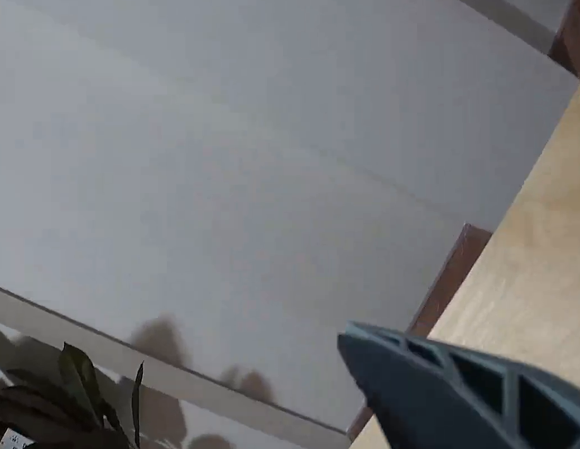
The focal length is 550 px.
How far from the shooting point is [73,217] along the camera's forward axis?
57.81 inches

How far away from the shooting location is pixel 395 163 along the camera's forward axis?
4.985 feet

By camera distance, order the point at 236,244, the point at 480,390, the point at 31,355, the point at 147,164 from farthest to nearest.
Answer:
the point at 236,244 > the point at 147,164 > the point at 31,355 > the point at 480,390

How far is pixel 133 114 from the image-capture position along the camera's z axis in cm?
144.5

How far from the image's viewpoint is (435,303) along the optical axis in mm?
1779

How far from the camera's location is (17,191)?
1413mm

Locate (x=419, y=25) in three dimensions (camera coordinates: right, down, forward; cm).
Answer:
(34.7, -50.8, 143.2)

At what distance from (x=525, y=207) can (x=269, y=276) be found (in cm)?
118.9

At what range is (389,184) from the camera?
1.676 m

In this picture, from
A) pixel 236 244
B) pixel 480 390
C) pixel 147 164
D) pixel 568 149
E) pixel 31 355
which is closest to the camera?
pixel 480 390

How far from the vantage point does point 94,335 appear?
59.93 inches

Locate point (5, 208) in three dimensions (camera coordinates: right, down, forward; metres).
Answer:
(-0.790, -0.034, 1.415)

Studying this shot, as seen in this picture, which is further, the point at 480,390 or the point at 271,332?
the point at 271,332

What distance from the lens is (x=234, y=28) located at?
4.316 feet

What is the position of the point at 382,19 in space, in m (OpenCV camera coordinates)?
(0.250, -0.518, 1.404)

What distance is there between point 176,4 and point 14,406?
108.9cm

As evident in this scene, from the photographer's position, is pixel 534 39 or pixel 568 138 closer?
pixel 568 138

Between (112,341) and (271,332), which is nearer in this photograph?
(112,341)

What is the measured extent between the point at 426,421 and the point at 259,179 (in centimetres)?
149.3

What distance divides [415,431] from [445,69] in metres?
1.509

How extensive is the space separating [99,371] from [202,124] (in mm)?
732

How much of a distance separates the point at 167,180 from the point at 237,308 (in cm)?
43.8

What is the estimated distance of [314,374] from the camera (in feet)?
5.747
